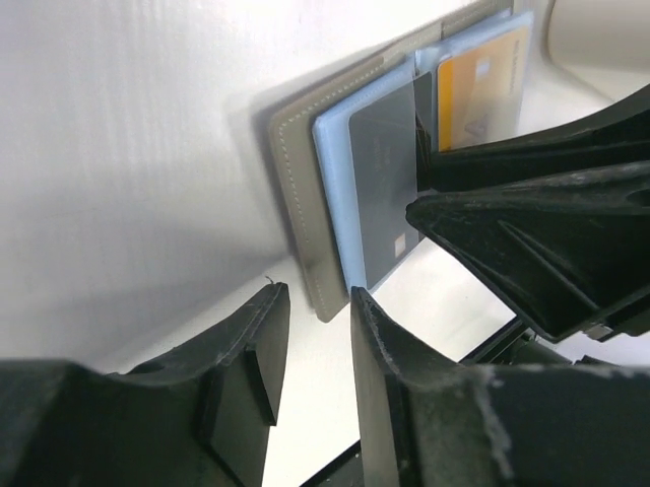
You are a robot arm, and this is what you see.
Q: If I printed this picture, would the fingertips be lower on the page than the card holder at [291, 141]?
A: Yes.
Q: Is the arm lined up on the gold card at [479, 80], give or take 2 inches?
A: No.
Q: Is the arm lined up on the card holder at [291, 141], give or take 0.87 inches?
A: No.
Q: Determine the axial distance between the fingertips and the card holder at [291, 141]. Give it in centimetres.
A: 2.7 centimetres.
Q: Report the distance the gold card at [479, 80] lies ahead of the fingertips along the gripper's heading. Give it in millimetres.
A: 94 millimetres.
